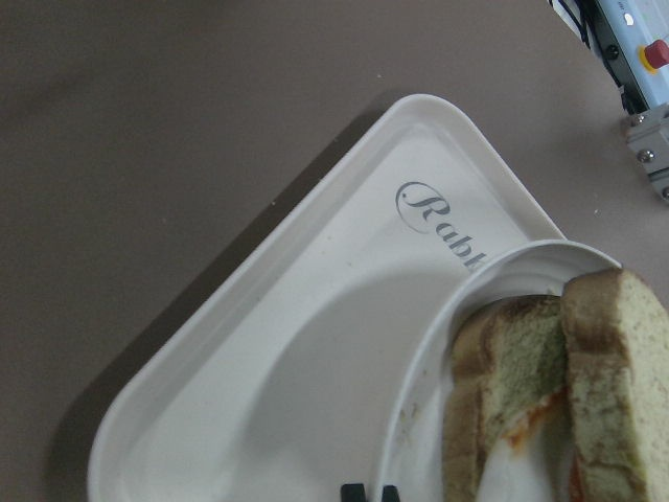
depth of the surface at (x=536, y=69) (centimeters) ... 30.1
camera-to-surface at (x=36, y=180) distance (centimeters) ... 15.1
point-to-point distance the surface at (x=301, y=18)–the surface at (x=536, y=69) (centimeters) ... 16.3
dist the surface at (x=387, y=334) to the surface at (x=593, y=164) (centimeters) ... 20.0
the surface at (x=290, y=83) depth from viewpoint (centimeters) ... 20.7
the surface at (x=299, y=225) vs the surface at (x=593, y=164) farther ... surface at (x=593, y=164)
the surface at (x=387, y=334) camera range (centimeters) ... 20.1
